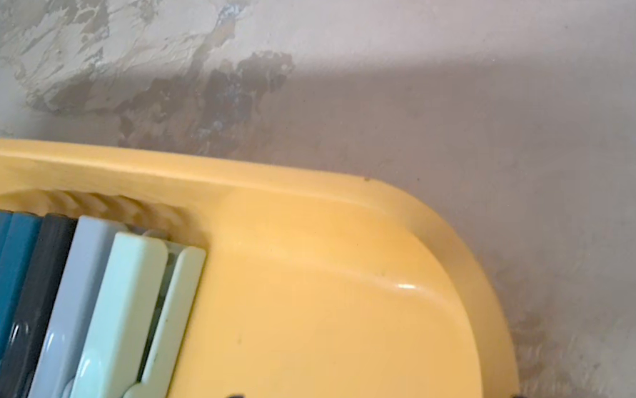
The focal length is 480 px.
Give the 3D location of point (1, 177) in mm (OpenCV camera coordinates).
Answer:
(-163, -12, 273)

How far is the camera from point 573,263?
16.5 cm

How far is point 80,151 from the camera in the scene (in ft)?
0.668

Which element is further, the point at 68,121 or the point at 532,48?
the point at 68,121

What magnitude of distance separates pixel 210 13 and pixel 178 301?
6.33 inches

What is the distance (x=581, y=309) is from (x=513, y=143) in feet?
0.206

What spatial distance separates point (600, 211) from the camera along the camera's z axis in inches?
6.44

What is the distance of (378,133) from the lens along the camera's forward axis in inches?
8.59

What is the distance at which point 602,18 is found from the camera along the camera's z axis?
0.574ft

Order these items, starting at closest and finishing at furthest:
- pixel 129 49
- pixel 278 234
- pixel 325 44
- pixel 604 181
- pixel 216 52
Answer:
pixel 604 181 < pixel 278 234 < pixel 325 44 < pixel 216 52 < pixel 129 49

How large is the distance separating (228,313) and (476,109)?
0.143 metres

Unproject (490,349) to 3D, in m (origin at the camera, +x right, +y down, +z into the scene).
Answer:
(0.045, 0.036, 0.122)

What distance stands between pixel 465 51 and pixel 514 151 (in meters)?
0.049

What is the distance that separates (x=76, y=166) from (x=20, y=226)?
3.59 inches

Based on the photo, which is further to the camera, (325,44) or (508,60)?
(325,44)

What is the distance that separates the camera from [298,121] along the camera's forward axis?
0.244 metres

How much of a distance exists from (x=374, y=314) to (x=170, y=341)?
0.101 metres

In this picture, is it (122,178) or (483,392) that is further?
(122,178)

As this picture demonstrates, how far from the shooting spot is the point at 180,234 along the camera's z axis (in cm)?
25.9

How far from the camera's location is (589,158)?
0.553 feet

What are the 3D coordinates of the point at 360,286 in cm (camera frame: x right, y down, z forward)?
(1.9, 3.3, 20.4)

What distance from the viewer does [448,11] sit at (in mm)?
212

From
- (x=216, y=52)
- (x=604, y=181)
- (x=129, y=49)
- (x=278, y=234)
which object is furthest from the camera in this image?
(x=129, y=49)
